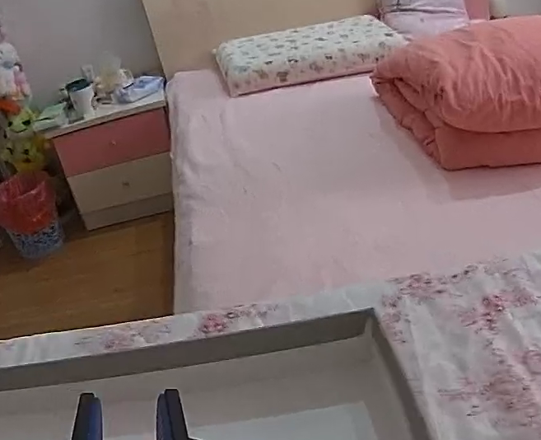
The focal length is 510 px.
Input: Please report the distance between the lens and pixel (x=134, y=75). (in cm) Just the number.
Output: 203.2
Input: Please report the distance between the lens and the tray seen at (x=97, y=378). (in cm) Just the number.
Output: 23.3
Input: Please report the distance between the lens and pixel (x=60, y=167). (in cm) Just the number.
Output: 191.4
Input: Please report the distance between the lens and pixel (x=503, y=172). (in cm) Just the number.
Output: 102.3
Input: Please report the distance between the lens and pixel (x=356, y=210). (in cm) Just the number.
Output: 97.2
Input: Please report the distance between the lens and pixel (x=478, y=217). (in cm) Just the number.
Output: 90.3
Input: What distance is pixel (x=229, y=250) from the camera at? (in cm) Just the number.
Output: 91.7
